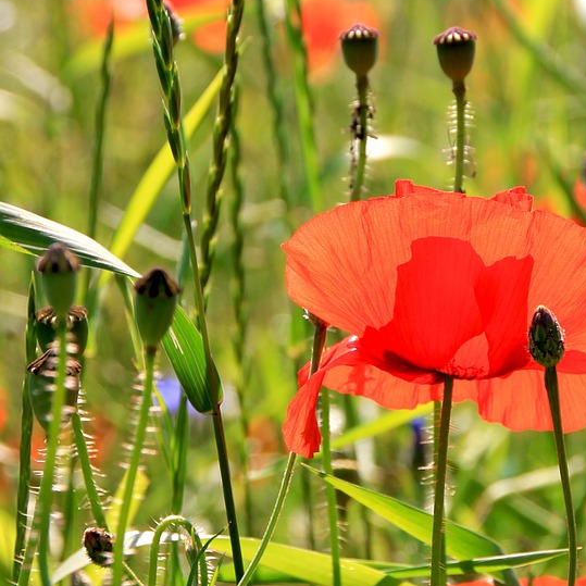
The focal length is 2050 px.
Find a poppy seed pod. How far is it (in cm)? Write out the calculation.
Pixel: (59, 277)
Endpoints: (55, 244), (61, 321)
Span in pixels = sqrt((61 - 55)^2 + (321 - 244)^2) = 77 px
Physical span: about 1.4 cm
Depth = focal length * physical span / span in pixels = 2050 * 1.4 / 77 = 37.3 cm
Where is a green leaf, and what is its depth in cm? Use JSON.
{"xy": [356, 584], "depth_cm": 48.3}
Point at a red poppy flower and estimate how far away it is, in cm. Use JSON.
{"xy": [465, 307], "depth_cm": 43.7}
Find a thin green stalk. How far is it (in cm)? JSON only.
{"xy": [176, 152], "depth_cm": 42.3}
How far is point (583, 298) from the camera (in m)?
0.450
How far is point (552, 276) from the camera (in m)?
0.449
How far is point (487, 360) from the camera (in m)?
0.453
